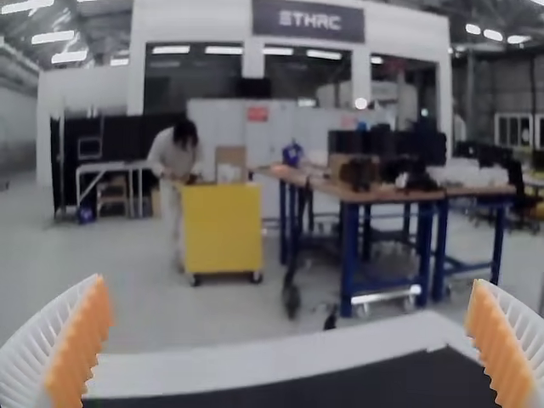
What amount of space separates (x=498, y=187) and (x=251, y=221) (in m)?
2.304

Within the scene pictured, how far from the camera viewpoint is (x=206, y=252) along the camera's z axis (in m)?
4.296

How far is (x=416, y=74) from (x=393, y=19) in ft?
3.363

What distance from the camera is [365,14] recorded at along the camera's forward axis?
6.994m

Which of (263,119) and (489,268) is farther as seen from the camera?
(263,119)

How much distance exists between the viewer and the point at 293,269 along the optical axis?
4.715 metres

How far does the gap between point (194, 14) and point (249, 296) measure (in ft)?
15.399

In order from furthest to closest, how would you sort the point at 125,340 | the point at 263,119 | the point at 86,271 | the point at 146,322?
1. the point at 263,119
2. the point at 86,271
3. the point at 146,322
4. the point at 125,340

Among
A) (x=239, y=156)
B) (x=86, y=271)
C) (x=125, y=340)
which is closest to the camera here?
(x=125, y=340)

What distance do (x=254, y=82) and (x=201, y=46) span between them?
3.385 feet

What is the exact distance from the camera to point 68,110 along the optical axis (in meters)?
7.203

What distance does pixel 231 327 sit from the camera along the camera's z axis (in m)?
3.433

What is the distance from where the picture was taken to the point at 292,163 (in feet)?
17.704

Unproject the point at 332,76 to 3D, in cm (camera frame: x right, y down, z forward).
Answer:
(62.6, -215.0, 717.5)

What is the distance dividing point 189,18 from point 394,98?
3553 mm

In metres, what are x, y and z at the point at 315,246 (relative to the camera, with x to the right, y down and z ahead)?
(0.244, 0.365, 5.117)

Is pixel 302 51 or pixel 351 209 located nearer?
pixel 351 209

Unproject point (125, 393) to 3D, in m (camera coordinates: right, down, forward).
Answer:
(-0.372, 0.402, 0.906)

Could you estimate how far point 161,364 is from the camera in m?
1.066

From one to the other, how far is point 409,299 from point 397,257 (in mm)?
992

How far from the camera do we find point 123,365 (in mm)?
1038

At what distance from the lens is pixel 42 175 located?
7.478 meters

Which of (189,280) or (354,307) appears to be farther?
(189,280)
